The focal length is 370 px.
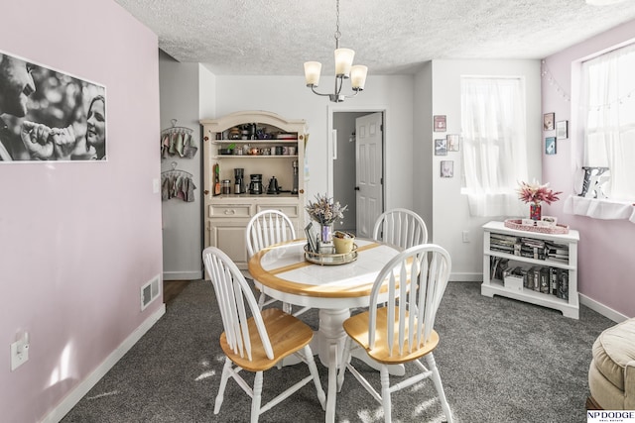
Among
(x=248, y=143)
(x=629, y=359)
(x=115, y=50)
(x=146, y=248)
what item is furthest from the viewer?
(x=248, y=143)

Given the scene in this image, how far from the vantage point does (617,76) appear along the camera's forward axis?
10.0 ft

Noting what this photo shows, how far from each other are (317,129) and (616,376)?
378 centimetres

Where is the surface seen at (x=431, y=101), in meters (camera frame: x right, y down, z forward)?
(1.26, -1.22, 4.05)

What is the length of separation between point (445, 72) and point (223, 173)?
2842 mm

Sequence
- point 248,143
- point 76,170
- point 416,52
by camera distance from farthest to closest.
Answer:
point 248,143, point 416,52, point 76,170

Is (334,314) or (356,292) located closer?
(356,292)

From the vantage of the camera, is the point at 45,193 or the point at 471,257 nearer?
the point at 45,193

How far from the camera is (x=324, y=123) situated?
15.3 feet

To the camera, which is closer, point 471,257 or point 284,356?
point 284,356

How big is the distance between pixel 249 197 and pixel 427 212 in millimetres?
2081

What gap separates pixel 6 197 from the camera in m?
1.58

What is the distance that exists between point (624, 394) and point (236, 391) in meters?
1.86

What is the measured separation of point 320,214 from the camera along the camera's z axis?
2191 millimetres

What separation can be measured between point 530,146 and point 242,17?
3.21 metres

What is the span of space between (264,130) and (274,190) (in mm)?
737

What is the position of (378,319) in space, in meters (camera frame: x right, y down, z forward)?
(0.33, 0.59, 1.99)

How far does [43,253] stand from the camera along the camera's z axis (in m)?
1.80

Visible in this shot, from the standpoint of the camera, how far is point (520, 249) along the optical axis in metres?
3.46

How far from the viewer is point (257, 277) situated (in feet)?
6.37

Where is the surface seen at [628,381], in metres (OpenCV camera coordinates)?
(1.30, 0.71, 1.53)

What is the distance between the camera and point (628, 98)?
9.73 ft

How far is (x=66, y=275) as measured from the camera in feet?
6.46
